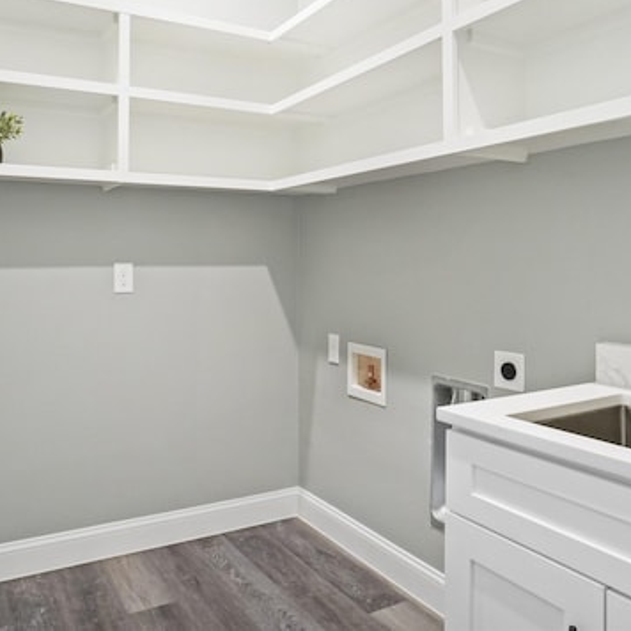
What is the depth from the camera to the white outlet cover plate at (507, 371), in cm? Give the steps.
Opposite edges: (509, 351), (509, 391)
Real span across the line of sight ≈ 11.9 cm
Span in pixels = 391 - 351 = 40 px
Focal length ≈ 630 px
Depth = focal length · real span / span in pixels = 630 · 11.9 / 40 = 187.4 cm
